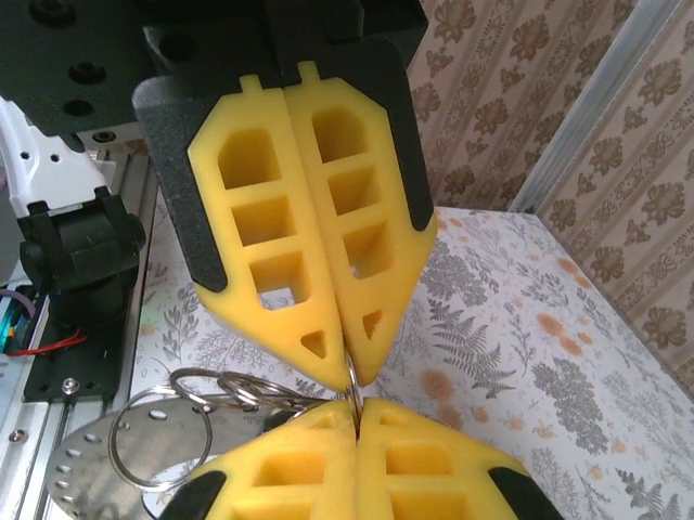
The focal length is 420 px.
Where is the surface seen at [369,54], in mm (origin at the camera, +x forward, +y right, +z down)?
(86, 4, -42)

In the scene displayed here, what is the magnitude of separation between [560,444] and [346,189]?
50.2 cm

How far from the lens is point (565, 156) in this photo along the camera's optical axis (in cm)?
83.1

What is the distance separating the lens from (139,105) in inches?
2.88

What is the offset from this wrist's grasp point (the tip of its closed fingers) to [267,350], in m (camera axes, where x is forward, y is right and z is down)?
(-0.007, -0.018, -0.017)

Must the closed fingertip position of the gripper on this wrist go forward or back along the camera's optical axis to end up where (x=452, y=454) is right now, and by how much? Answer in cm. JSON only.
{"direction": "back", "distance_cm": 2.5}

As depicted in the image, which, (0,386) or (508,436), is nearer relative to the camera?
(0,386)

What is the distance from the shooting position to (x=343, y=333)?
0.089m

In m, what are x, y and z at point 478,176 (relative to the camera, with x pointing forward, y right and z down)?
(0.852, 0.259, -0.169)

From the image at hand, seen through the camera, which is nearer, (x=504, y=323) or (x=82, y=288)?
(x=82, y=288)

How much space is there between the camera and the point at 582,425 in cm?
50.0

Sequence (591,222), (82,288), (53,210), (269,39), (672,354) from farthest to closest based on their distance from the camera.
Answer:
(591,222)
(672,354)
(82,288)
(53,210)
(269,39)

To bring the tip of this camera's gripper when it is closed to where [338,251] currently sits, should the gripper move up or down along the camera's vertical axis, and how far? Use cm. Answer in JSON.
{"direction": "up", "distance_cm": 3.7}

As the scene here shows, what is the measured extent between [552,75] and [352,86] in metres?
0.785

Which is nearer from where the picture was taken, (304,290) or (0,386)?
(304,290)

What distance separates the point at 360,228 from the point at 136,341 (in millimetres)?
418

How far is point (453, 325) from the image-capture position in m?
0.565

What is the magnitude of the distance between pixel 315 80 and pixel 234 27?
1.8 cm

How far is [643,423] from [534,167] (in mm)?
520

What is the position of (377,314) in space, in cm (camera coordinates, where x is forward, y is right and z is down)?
(9.2, 0.6, 1.2)

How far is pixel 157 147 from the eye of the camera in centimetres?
7.4

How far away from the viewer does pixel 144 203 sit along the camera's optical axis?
1.908 ft

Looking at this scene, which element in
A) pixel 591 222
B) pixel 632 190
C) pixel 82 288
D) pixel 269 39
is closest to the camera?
pixel 269 39

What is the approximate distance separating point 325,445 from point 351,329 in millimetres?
24

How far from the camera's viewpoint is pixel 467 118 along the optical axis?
75.1 centimetres

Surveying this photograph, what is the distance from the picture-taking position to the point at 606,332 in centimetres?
64.3

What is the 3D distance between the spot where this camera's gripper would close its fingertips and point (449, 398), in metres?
0.420
